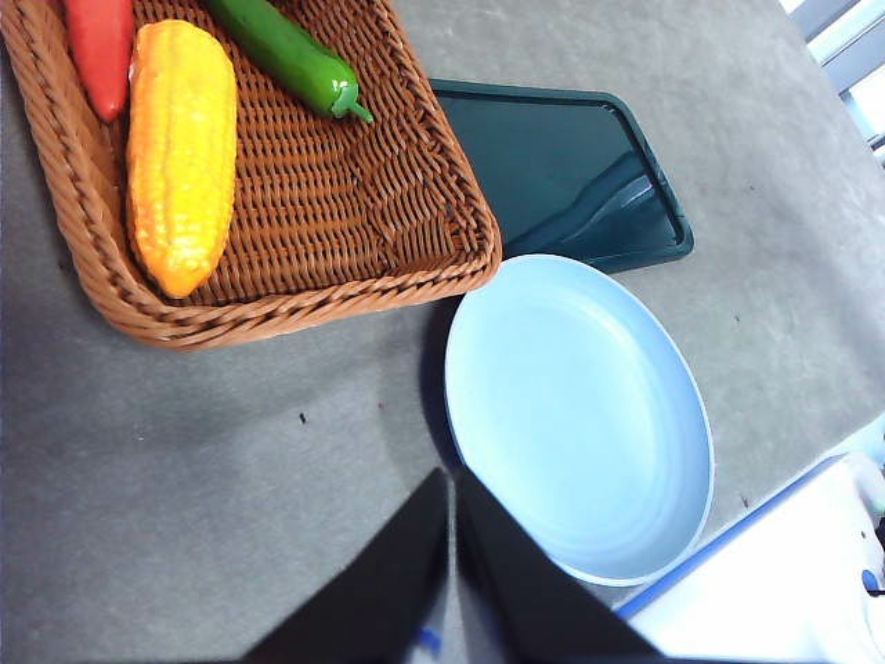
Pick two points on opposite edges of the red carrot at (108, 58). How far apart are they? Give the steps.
Physical span ≈ 2.4 cm
Endpoints: (75, 62), (130, 56)
Apparent span = √((130 - 75)² + (62 - 56)²) = 55 px
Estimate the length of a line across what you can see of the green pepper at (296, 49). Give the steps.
Physical span ≈ 3.1 cm
Endpoints: (274, 78), (309, 34)
Apparent span = √((309 - 274)² + (78 - 34)²) = 56 px
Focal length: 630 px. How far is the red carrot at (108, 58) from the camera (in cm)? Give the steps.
Distance from the camera = focal length · physical span / apparent span = 630 · 2.4 / 55 = 27.5 cm
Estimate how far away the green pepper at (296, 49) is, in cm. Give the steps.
Distance from the camera = focal length · physical span / apparent span = 630 · 3.1 / 56 = 34.9 cm
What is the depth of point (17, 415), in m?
0.248
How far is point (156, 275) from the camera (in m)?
0.256
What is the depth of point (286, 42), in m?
0.348
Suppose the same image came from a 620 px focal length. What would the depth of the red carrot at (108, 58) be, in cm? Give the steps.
Distance from the camera = focal length · physical span / apparent span = 620 · 2.4 / 55 = 27.1 cm
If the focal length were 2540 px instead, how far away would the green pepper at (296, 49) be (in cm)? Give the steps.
Distance from the camera = focal length · physical span / apparent span = 2540 · 3.1 / 56 = 140.6 cm
